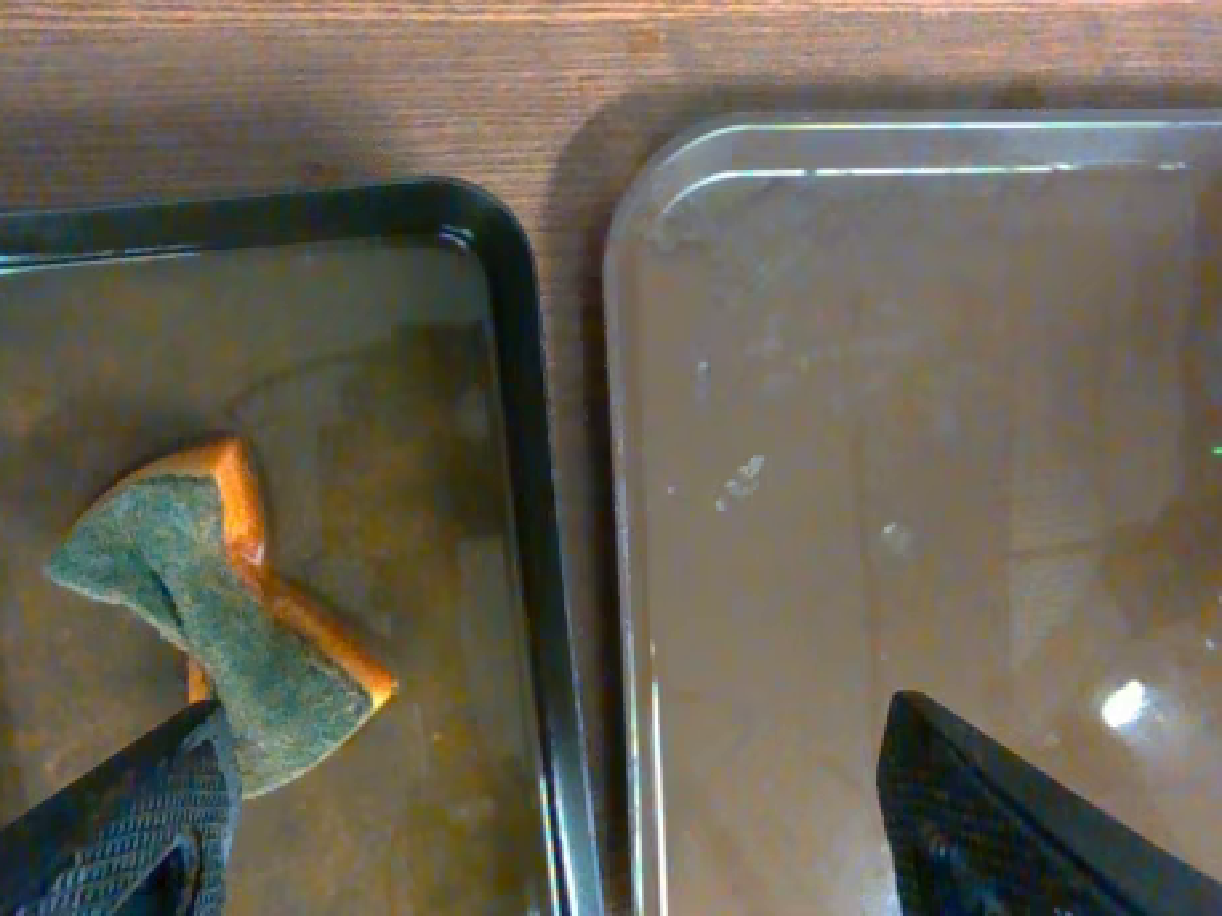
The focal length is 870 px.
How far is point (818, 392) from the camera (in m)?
0.278
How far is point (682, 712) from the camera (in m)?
0.281
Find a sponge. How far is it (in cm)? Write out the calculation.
Location: (163, 552)
Opposite edges: (120, 482), (350, 737)
Apparent size = √((350 − 120)² + (737 − 482)²) = 343 px
True size ≈ 9.1 cm
Distance = focal length × true size / apparent size = 870 × 9.1 / 343 = 23.1 cm
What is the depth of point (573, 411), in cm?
26.7
